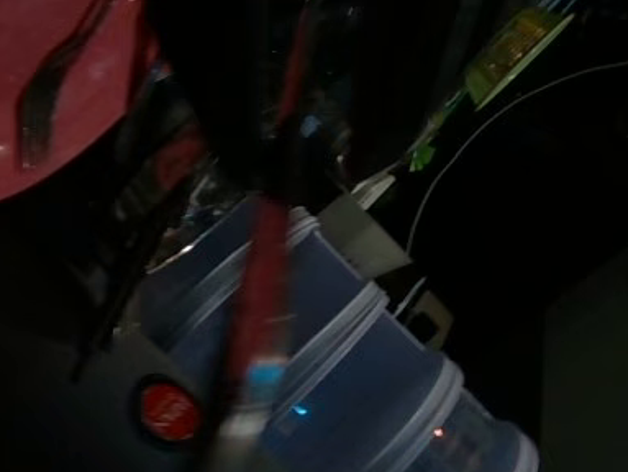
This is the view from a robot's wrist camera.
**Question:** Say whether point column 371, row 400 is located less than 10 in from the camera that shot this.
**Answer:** No

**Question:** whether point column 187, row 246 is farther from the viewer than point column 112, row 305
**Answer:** Yes

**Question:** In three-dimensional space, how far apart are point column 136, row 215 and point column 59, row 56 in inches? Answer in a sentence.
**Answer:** The distance is about 5 in.

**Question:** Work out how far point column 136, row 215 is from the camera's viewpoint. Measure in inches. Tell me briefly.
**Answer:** Maybe 15 in.

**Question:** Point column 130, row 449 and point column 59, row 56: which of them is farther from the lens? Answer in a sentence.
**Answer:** It would be point column 130, row 449.

